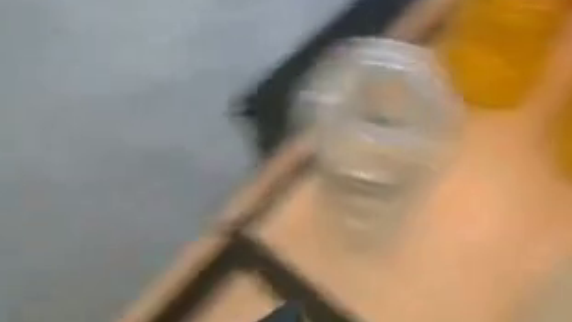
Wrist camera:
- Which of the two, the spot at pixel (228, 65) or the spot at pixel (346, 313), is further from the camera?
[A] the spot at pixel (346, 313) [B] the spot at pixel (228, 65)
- B
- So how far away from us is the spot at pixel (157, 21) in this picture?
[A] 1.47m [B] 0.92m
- A
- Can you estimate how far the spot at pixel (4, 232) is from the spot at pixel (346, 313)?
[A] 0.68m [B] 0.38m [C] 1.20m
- C
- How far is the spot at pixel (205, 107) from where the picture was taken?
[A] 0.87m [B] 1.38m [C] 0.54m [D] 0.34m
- B
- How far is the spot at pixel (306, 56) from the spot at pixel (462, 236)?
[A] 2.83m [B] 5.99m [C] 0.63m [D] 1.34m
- C
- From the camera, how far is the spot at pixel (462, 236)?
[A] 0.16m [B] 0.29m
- B
